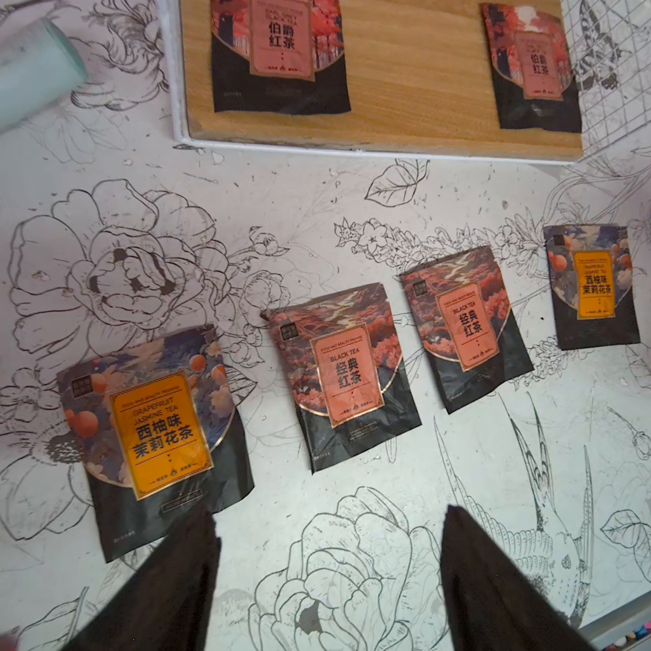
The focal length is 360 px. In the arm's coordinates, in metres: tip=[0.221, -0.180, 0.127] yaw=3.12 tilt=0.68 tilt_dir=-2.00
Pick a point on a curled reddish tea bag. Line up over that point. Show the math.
Curled reddish tea bag: pixel (458, 299)
Spot straight below the gripper: (267, 446)
Offset right in the image ≈ 0.125 m
Offset up in the image ≈ 0.085 m
Image right, in the arm's axes = (cos(yaw), sin(yaw)) = (cos(3.12), sin(3.12)) = (-1.000, 0.022)
Image up, in the arm's axes = (-sin(yaw), cos(yaw)) = (-0.022, -1.000)
Move = offset right × image right + offset up × image up = 0.125 × (-1.000, 0.022) + 0.085 × (-0.022, -1.000) = (-0.127, -0.082) m
Target = tip + move = (0.221, -0.180) + (-0.127, -0.082) = (0.094, -0.262) m
Distance to move = √((-0.127)² + (-0.082)²) = 0.151 m
Lined up before the move (within 0.02 m)? 0.151 ≥ 0.02, so no
